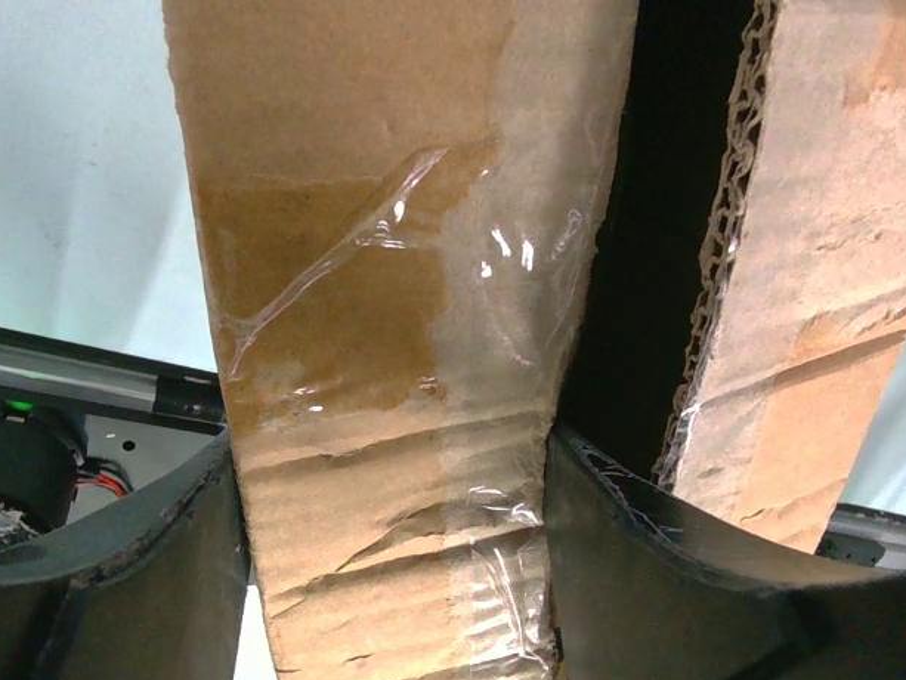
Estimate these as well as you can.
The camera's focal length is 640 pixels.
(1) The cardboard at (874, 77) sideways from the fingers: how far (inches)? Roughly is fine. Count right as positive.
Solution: +3
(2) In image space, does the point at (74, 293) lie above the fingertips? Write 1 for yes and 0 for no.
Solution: 1
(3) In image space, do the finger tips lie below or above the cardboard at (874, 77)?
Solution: below
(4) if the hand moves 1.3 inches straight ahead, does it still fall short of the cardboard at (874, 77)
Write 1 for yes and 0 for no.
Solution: 0
